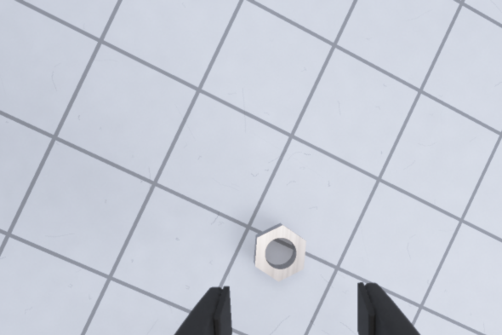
Vertical direction from the tool axis to pixel (x=236, y=228) in wrist view ... up
side offset from the jaws to pixel (x=71, y=187) ... left by 9 centimeters
Cam view up-or-down from the tool axis for pixel (x=71, y=187) ... up
the nut at (x=286, y=267) forward offset from the gripper tips along the tool axis ... 4 centimeters
pixel (x=236, y=228) left/right from fingers ... left by 2 centimeters
fingertips to pixel (x=71, y=187) along approach axis ... 4 centimeters
pixel (x=236, y=228) distance from lens ... 20 centimeters
